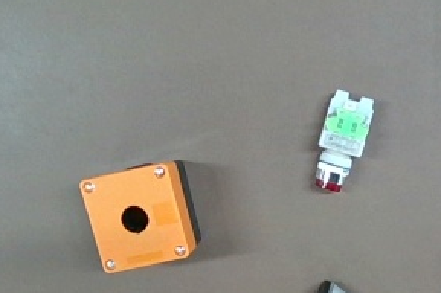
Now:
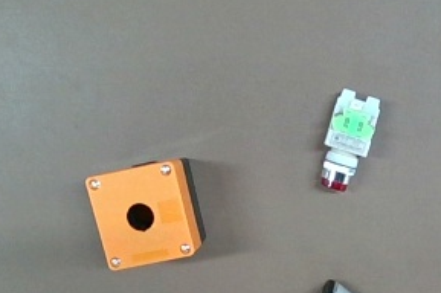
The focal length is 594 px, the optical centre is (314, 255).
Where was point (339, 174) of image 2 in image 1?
[333, 175]
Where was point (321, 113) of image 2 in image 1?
[315, 114]
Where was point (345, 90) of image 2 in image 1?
[339, 91]
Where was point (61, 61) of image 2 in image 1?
[55, 65]
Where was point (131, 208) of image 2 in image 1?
[126, 210]
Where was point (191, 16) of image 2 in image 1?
[184, 18]
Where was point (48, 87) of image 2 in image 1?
[42, 91]
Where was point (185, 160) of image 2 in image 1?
[179, 163]
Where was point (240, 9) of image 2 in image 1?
[233, 11]
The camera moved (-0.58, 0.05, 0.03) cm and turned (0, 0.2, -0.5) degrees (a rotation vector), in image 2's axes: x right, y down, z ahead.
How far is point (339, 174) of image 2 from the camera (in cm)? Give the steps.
Same point in image 1: (333, 175)
Lens distortion: small
Corrected for the turn = (333, 175) rotated by (0, -0.2, 0.5) degrees = (332, 175)
Shift in x = 332 - 339 = -7 px, too small to triangulate
Estimated depth: about 50.0 cm
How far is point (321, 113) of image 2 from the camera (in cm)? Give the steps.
Same point in image 1: (315, 114)
Lens distortion: small
Corrected for the turn = (315, 114) rotated by (0, -0.2, 0.5) degrees = (314, 114)
Shift in x = 314 - 321 = -7 px, too small to triangulate
Estimated depth: about 51.3 cm
